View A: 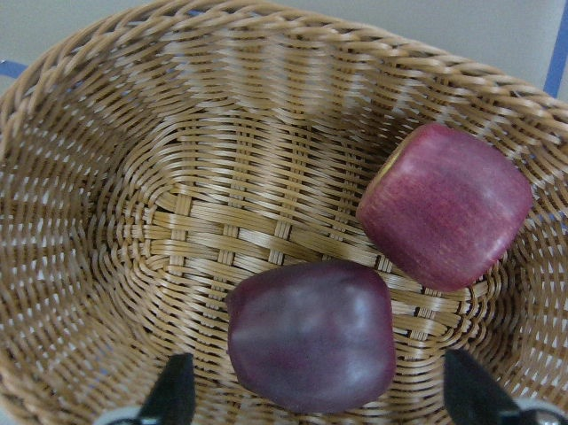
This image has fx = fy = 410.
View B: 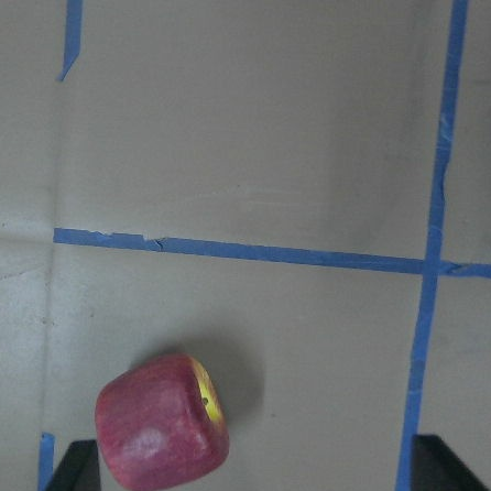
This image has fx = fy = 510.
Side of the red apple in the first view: right.
